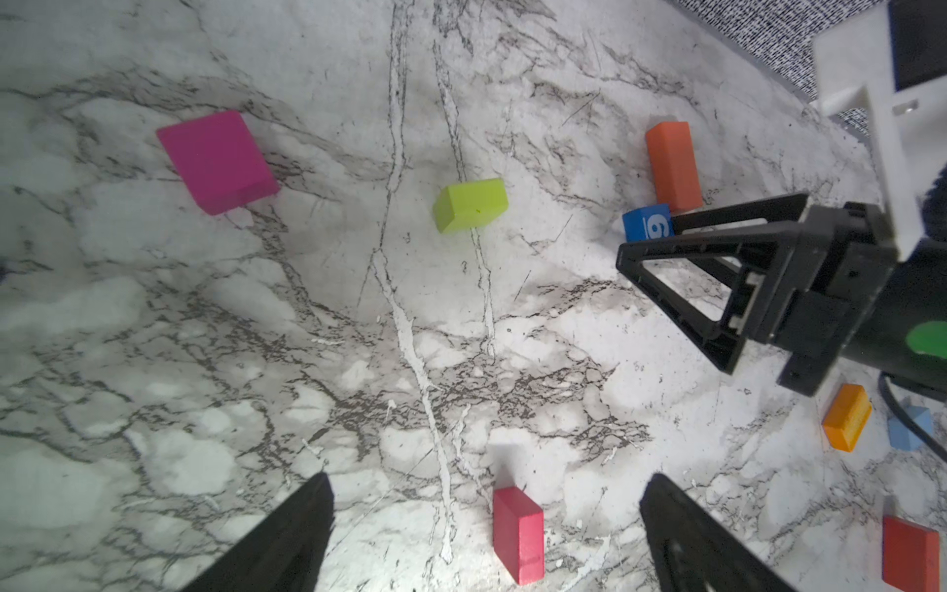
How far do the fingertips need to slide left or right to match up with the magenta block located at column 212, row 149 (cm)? Left 11.0 cm
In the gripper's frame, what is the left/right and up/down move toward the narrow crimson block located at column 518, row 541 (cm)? Right 1.6 cm, then down 8.0 cm
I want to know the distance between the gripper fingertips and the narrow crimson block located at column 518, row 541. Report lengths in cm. 8.8 cm
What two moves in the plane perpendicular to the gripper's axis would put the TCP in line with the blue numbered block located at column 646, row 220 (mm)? Right 110 mm, then up 34 mm
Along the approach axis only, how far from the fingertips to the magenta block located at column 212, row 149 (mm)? 86 mm
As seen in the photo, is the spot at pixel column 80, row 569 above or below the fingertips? Below
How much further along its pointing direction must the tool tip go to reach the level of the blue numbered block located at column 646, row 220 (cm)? 16.2 cm
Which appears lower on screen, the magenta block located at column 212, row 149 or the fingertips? The fingertips
